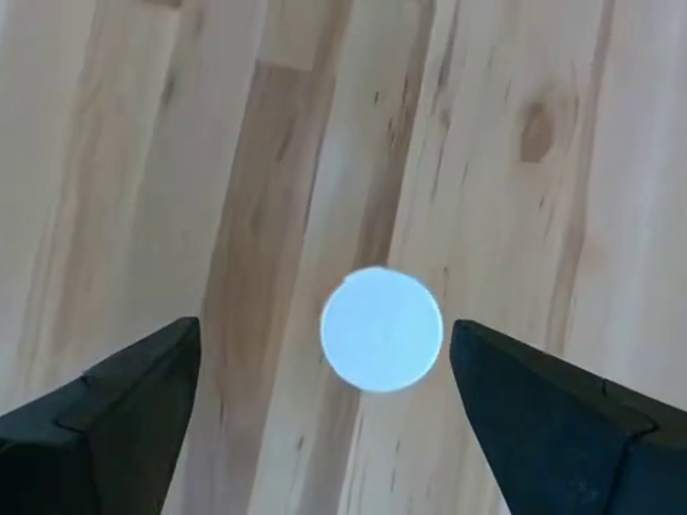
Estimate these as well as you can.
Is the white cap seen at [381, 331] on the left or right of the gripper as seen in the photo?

right

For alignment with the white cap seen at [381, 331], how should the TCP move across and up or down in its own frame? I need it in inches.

right by 0.8, then down by 1.0

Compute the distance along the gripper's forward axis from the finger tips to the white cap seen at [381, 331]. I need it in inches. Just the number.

2.1

